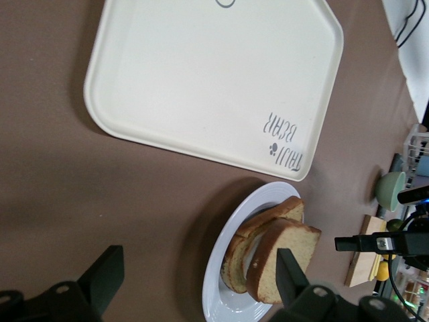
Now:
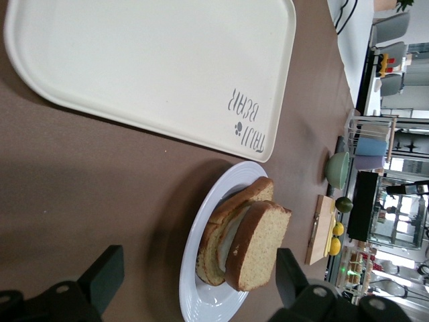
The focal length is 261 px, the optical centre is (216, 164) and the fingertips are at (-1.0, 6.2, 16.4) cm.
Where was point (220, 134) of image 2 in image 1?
[254, 154]
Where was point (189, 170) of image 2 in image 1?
[221, 187]
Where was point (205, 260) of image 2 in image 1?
[230, 269]
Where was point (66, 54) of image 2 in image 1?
[124, 96]
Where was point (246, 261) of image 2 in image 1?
[265, 275]
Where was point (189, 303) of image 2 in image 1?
[209, 306]
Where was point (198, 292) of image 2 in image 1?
[220, 296]
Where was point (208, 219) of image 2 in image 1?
[235, 231]
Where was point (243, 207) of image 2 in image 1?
[271, 224]
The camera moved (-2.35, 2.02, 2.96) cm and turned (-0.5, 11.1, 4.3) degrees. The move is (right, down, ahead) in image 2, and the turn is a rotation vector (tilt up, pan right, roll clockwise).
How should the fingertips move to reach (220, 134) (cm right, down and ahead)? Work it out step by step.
In image 1: (254, 154)
Lens distortion: small
Corrected for the turn = (254, 154) rotated by (0.5, -11.1, -4.3) degrees = (202, 151)
Shift in x = 202 - 220 = -18 px
Pixels from centre = 202 - 216 = -14 px
Depth = (focal length × move right - pixels from centre × move ahead) / shift = (261 × (-2.35) - (-14) × 2.96) / (-18) = (-613.35 - (-41.44)) / (-18) = -571.91 / (-18) = 31.8 cm
Right of the camera = (x - centre x) × depth / focal length = (220 - 216) × 31.8 / 261 = 0.5 cm
Down from the camera = (y - centre y) × depth / focal length = (134 - 164) × 31.8 / 261 = -3.7 cm
From the fingertips = (right, down, depth) - fingertips = (0.5, -3.7, 31.8) - (-1.0, 6.2, 16.4) = (1.5, -9.9, 15.4) cm
Would the fingertips close on that exact spot? no
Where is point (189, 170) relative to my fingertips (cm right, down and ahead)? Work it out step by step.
In image 1: (221, 187)
Lens distortion: small
Corrected for the turn = (221, 187) rotated by (0.5, -11.1, -4.3) degrees = (172, 186)
Shift in x = 172 - 189 = -17 px
Pixels from centre = 172 - 216 = -44 px
Depth = (focal length × move right - pixels from centre × move ahead) / shift = (261 × (-2.35) - (-44) × 2.96) / (-17) = (-613.35 - (-130.24)) / (-17) = -483.11 / (-17) = 28.4 cm
Right of the camera = (x - centre x) × depth / focal length = (189 - 216) × 28.4 / 261 = -2.9 cm
Down from the camera = (y - centre y) × depth / focal length = (170 - 164) × 28.4 / 261 = 0.7 cm
From the fingertips = (right, down, depth) - fingertips = (-2.9, 0.7, 28.4) - (-1.0, 6.2, 16.4) = (-1.9, -5.5, 12.0) cm
Would the fingertips close on that exact spot? no
